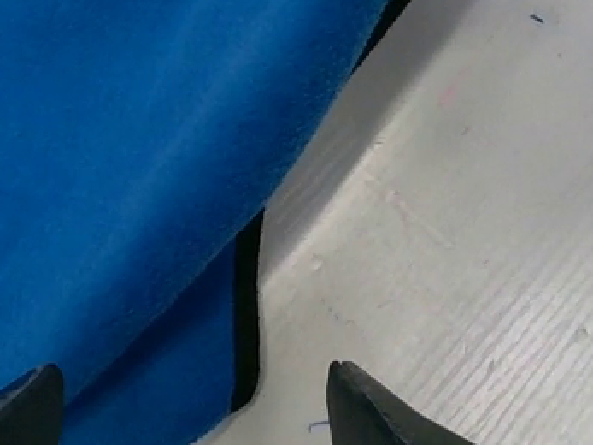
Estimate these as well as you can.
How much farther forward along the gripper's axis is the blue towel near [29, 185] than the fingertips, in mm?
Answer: About 84 millimetres
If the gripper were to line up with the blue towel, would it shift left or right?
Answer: Left
